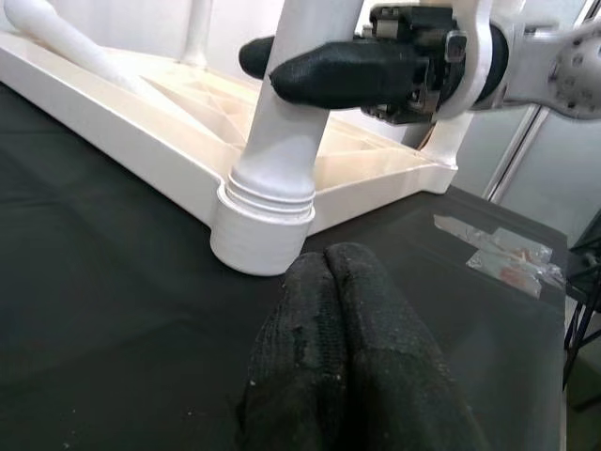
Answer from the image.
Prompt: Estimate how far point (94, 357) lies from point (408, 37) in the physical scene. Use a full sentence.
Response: The segment joining point (408, 37) and point (94, 357) has a length of 18.8cm.

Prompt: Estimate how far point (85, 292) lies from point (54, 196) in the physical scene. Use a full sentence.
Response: The segment joining point (54, 196) and point (85, 292) has a length of 8.5cm.

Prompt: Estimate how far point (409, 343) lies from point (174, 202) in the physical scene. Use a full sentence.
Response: The segment joining point (174, 202) and point (409, 343) has a length of 20.6cm.

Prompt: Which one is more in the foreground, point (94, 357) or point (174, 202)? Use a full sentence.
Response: Looking at point (94, 357) and point (174, 202), what sits nearer the lens is point (94, 357).

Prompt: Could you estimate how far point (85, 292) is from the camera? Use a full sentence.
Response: Along the camera's viewing axis, point (85, 292) is 16.1cm out.

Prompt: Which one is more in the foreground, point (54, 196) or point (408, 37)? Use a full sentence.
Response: Comparing how far point (54, 196) and point (408, 37) are from the camera, the nearer is point (408, 37).

